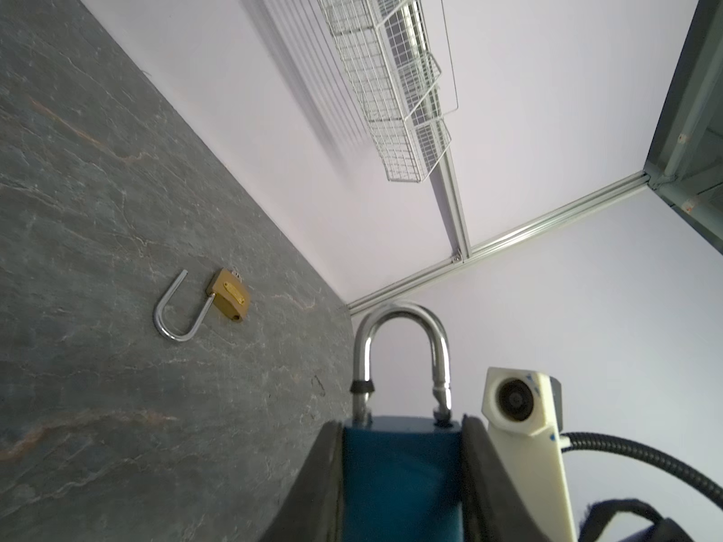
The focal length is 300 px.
the blue padlock near <402, 478>/the small brass padlock near <231, 296> farther from lens: The small brass padlock.
the surface at <564, 329>/the surface at <139, 268> farther from lens: The surface at <564, 329>.
the surface at <711, 299>/the surface at <117, 149> farther from lens: The surface at <711, 299>.
the surface at <644, 382>/the surface at <515, 404> farther from lens: The surface at <644, 382>.
camera range to the surface at <579, 129>: 673 millimetres.
dist the small brass padlock near <231, 296> to the blue padlock near <402, 478>: 374 millimetres.
